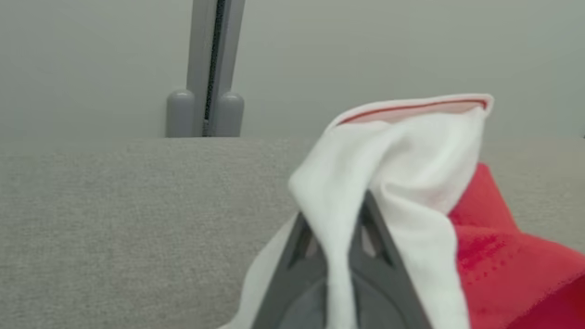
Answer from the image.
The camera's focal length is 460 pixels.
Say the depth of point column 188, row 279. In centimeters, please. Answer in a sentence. The distance between the lens and point column 188, row 279 is 24.6 centimeters.
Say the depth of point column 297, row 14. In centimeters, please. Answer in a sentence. The distance between the lens and point column 297, row 14 is 61.7 centimeters.
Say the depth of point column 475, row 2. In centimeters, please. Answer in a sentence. The distance between the lens and point column 475, row 2 is 69.8 centimeters.
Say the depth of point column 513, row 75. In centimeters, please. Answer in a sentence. The distance between the lens and point column 513, row 75 is 83.8 centimeters.
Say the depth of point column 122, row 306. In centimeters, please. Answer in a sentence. The distance between the lens and point column 122, row 306 is 22.8 centimeters.
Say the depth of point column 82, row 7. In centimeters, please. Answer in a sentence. The distance between the lens and point column 82, row 7 is 53.0 centimeters.
